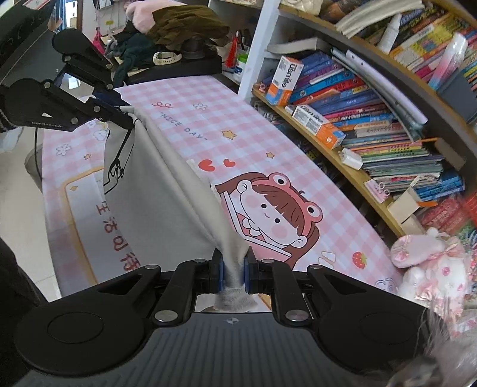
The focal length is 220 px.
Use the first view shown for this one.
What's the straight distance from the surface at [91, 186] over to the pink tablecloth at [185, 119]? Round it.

28 centimeters

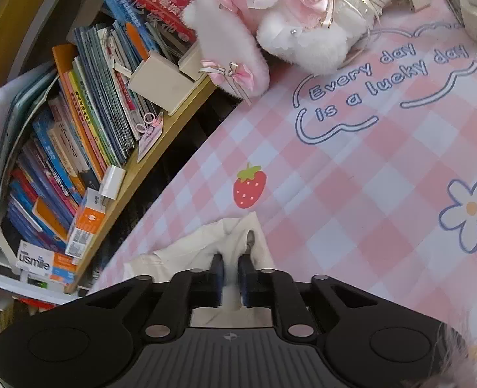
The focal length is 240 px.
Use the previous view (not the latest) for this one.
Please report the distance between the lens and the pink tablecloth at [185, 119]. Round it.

51 centimeters

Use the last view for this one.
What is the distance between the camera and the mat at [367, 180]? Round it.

14 centimeters

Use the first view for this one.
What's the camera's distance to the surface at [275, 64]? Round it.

60 centimeters

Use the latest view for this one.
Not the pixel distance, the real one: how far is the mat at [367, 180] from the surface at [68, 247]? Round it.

48 centimeters

